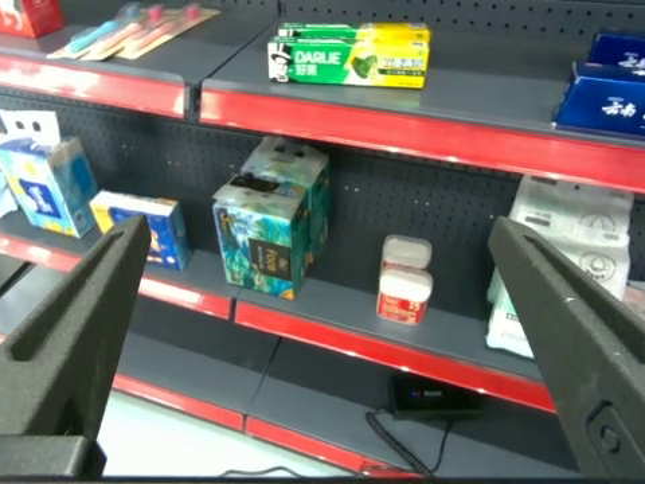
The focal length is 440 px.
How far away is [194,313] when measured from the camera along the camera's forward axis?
1124mm

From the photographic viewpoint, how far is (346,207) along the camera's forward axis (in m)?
0.891

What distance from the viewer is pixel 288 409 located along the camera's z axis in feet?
3.175

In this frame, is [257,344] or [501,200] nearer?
[501,200]

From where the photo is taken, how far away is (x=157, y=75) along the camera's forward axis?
1.719 ft

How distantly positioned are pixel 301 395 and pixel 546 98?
2.499 ft

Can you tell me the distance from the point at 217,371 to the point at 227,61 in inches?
27.97

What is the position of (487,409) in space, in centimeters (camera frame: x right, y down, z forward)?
(37.1, 37.9, 102.0)

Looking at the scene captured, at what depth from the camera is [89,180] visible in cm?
82.3

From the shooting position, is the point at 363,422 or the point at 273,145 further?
the point at 363,422

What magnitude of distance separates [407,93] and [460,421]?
0.771 m

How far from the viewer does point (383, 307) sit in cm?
74.1

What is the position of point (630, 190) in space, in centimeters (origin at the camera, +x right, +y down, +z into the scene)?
(30.2, -5.1, 45.5)

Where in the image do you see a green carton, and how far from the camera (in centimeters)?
[272,214], 66.0 centimeters

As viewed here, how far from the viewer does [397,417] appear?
98.0cm

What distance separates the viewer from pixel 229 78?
0.519m

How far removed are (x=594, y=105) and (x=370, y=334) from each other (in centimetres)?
44.0

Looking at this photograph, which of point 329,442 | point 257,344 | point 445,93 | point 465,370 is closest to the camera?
point 445,93
